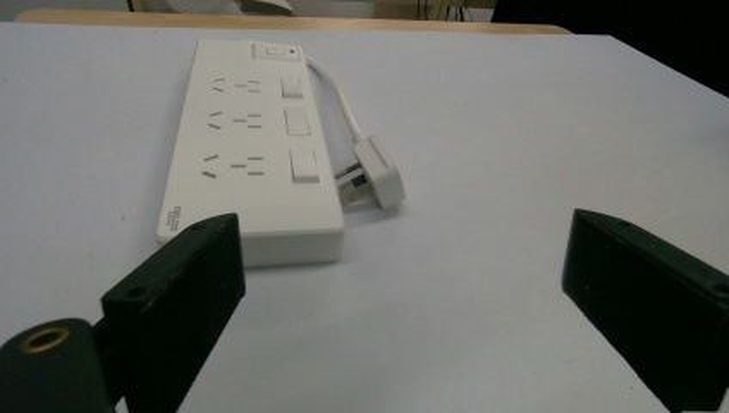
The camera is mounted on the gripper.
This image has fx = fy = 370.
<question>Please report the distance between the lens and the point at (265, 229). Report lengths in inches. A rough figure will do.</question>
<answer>7 in.</answer>
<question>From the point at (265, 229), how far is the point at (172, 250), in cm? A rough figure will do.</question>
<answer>10 cm.</answer>
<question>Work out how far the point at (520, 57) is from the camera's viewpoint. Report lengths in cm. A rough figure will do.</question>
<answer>47 cm.</answer>
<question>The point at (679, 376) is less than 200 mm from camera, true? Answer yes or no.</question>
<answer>Yes.</answer>
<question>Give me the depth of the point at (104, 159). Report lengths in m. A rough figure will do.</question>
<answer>0.22 m.</answer>
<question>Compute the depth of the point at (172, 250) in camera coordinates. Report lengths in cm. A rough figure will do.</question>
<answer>8 cm.</answer>
